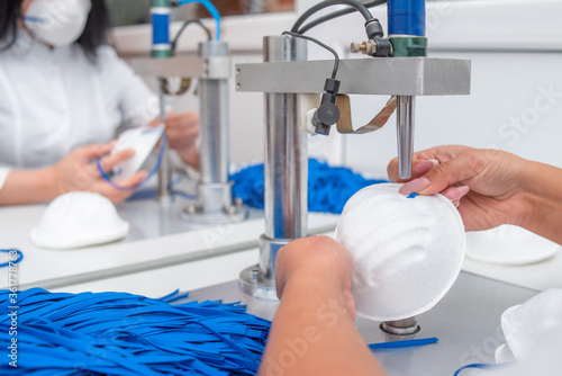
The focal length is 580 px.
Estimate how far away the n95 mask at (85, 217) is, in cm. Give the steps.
Endpoints: (30, 236), (129, 224)
True size ≈ 14.8 cm
Apparent size = √((129 - 30)² + (236 - 224)²) = 100 px
Depth = focal length × true size / apparent size = 580 × 14.8 / 100 = 85.8 cm
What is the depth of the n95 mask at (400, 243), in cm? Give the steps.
Endpoints: (398, 184), (398, 320)
True size ≈ 12.3 cm
Apparent size = 320 - 184 = 136 px
Depth = focal length × true size / apparent size = 580 × 12.3 / 136 = 52.5 cm
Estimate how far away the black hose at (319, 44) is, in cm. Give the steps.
Endpoints: (284, 31), (335, 79)
True size ≈ 6.5 cm
Apparent size = √((335 - 284)² + (79 - 31)²) = 70 px
Depth = focal length × true size / apparent size = 580 × 6.5 / 70 = 53.9 cm
